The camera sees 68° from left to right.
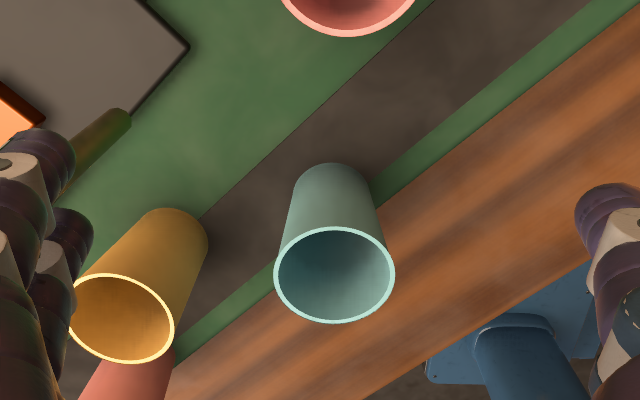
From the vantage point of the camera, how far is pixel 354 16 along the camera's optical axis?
198mm

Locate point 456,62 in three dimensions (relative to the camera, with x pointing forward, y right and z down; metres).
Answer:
(0.261, 0.075, -0.076)

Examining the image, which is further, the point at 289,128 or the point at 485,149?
the point at 485,149

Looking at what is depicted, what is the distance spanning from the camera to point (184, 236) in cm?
28.7

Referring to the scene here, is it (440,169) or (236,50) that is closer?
(236,50)

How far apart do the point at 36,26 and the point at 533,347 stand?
95.1 centimetres

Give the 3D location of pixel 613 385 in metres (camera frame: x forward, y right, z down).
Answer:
(0.068, 0.043, 0.027)

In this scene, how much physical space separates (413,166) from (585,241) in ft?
0.58

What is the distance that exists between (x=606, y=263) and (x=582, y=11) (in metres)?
0.20

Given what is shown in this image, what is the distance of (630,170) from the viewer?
1.017 feet

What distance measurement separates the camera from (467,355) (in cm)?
104.9

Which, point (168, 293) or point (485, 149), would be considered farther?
point (485, 149)

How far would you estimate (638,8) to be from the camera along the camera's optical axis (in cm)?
26.3

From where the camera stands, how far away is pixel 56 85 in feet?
0.85

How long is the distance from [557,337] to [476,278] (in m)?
0.82

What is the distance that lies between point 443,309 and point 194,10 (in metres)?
0.27

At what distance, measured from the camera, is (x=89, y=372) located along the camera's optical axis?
378 mm

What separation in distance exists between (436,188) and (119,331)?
0.21 meters

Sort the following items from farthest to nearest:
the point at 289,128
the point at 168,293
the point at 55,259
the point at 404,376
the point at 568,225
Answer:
the point at 404,376 → the point at 568,225 → the point at 289,128 → the point at 168,293 → the point at 55,259

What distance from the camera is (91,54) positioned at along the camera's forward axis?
25.2cm

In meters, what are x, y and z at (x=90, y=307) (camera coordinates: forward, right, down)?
(0.264, -0.128, 0.060)

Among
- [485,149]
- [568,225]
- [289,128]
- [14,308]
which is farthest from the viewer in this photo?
[568,225]

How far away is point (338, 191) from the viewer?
0.25 m
